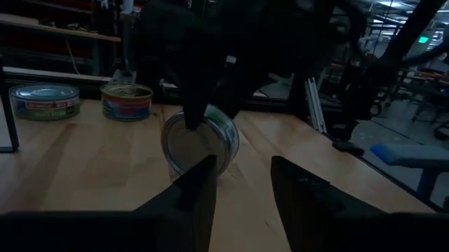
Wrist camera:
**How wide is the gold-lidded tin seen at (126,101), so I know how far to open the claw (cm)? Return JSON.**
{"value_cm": 7.8}

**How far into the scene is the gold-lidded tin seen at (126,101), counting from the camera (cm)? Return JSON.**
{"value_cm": 36.5}

